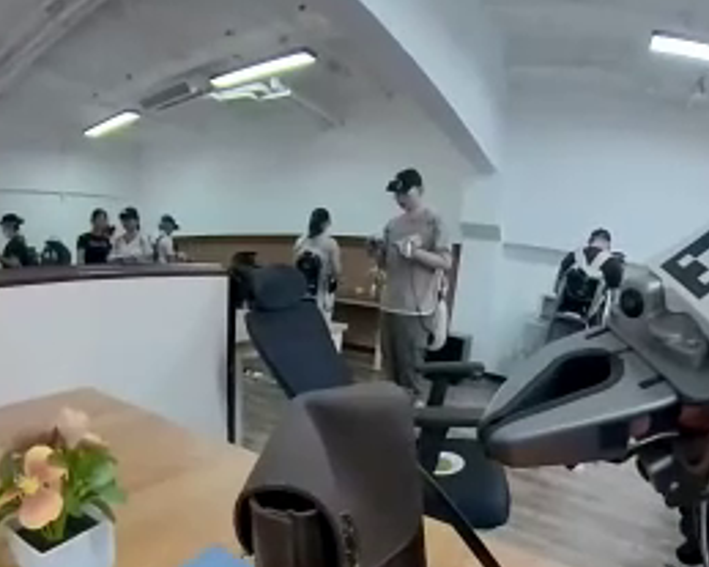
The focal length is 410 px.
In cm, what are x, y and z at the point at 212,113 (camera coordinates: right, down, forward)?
(-191.8, -246.3, 580.8)

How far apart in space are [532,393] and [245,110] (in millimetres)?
6075

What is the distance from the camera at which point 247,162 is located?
5.543 m

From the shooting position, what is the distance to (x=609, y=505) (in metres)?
1.880

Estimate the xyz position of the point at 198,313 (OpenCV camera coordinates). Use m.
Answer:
(-0.418, 0.067, 1.082)

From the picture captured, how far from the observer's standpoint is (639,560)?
1383 mm

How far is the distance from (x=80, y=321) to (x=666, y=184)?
4.438m

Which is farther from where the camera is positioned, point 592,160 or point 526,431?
point 592,160

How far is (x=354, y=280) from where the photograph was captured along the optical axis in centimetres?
485.3

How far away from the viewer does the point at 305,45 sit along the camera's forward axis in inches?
161.31

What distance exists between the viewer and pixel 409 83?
2537 mm

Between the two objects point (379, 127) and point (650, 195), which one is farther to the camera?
point (379, 127)

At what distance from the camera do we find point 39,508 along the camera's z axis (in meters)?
0.204

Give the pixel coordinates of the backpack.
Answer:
[332,510]

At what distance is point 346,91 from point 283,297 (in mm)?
4419

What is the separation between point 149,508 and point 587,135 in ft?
14.800

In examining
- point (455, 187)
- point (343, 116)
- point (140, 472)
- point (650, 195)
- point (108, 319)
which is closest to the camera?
point (140, 472)

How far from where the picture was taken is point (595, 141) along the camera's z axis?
3.766 metres
